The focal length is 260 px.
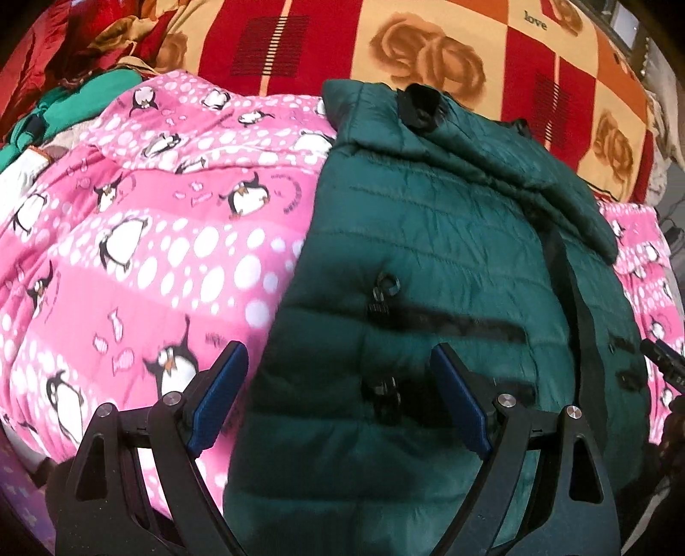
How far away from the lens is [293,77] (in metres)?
0.324

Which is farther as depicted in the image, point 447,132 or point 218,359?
point 447,132

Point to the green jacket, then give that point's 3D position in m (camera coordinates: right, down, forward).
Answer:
(428, 265), at (0.055, -0.009, 0.156)

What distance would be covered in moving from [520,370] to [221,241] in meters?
0.210

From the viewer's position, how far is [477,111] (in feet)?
1.088

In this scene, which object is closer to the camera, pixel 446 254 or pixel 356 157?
pixel 446 254

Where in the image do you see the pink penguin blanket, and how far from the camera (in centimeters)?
(150, 240), 16.3 centimeters

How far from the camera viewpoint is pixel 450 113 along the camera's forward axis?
0.179m

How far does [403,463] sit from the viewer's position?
0.314 feet

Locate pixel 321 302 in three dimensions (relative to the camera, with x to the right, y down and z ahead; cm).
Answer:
(-0.9, 1.1, 13.1)

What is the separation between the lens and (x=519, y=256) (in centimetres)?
17.8

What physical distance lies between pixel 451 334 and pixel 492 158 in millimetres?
170

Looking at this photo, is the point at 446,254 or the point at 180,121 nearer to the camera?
the point at 446,254

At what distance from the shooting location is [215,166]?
8.71 inches

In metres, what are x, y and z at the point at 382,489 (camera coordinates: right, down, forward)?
(0.019, 0.092, 0.089)

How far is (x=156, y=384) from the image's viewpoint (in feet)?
0.389

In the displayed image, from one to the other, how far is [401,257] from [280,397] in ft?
0.337

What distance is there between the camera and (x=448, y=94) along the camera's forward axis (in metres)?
0.317

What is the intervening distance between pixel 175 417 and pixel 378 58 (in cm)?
47.2
